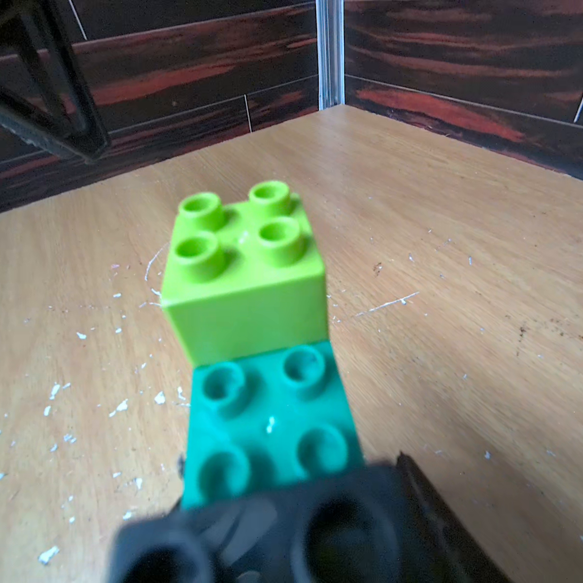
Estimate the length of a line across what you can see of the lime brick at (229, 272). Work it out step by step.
True size ≈ 3.2 cm
Edge pixels: (162, 287), (320, 254)
Apparent size = √((320 − 162)² + (287 − 254)²) = 161 px
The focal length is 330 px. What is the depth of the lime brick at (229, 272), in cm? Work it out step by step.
Distance from the camera = focal length × true size ÷ apparent size = 330 × 3.2 ÷ 161 = 6.6 cm
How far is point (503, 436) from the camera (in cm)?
18.4
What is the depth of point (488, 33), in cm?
41.1
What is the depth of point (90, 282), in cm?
33.0
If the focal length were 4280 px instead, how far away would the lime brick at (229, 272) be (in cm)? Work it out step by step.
Distance from the camera = focal length × true size ÷ apparent size = 4280 × 3.2 ÷ 161 = 85.1 cm
